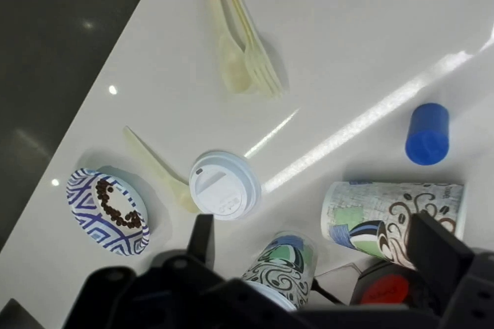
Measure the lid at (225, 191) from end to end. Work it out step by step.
Actual size ~ 8.7 cm
Edges: (205, 153), (240, 217)
Size in pixels = sqrt((240 - 205)**2 + (217 - 153)**2) = 73 px
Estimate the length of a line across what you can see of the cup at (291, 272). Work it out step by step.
Actual size ~ 6.5 cm
Edges: (264, 250), (310, 288)
Size in pixels = sqrt((310 - 264)**2 + (288 - 250)**2) = 60 px
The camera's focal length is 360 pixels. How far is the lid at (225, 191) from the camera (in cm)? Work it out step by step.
Depth = focal length * actual size / size in pixels = 360 * 8.7 / 73 = 42.9 cm
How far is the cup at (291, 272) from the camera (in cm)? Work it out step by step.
Depth = focal length * actual size / size in pixels = 360 * 6.5 / 60 = 39.0 cm
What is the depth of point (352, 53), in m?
0.315
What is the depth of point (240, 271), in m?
0.527
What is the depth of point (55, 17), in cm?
150.3
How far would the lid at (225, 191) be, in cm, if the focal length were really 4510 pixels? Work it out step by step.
Depth = focal length * actual size / size in pixels = 4510 * 8.7 / 73 = 537.5 cm
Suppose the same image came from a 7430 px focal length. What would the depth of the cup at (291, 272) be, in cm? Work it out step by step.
Depth = focal length * actual size / size in pixels = 7430 * 6.5 / 60 = 804.9 cm
